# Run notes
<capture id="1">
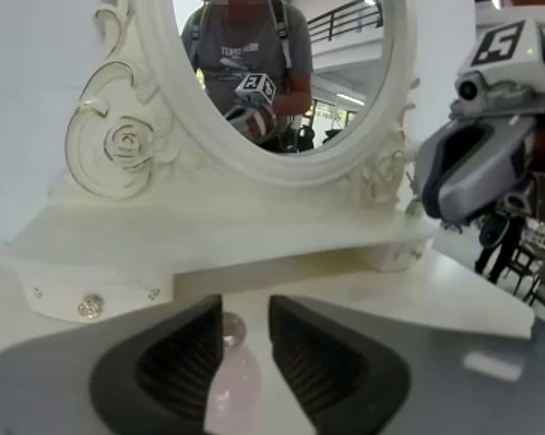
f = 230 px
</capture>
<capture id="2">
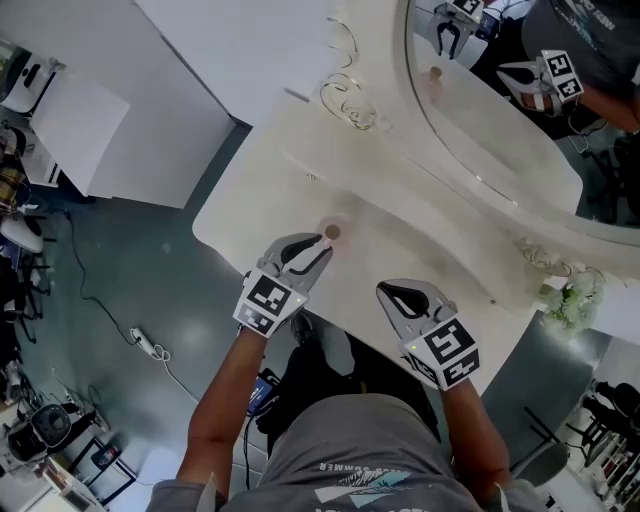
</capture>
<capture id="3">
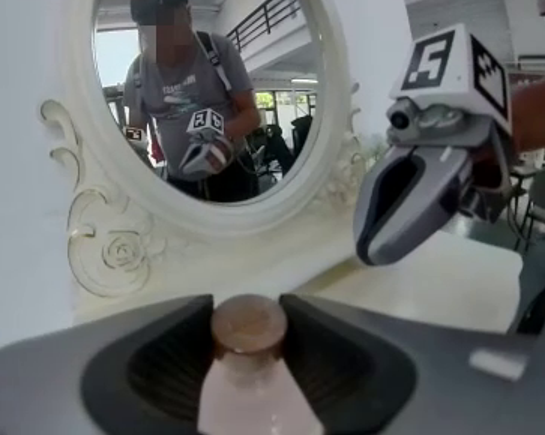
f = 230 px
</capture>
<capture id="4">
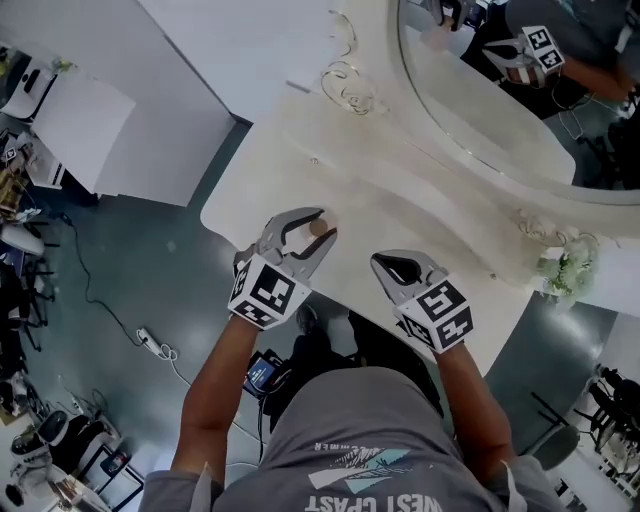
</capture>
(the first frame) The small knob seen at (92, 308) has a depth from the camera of 194 millimeters.
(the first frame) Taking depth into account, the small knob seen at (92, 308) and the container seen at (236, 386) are 172 millimeters apart.
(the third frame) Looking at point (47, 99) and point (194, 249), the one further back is point (194, 249).
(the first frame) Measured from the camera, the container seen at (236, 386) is 210 millimeters away.
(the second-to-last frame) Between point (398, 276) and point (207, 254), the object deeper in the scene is point (398, 276).
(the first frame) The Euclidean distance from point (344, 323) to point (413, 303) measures 432 millimeters.
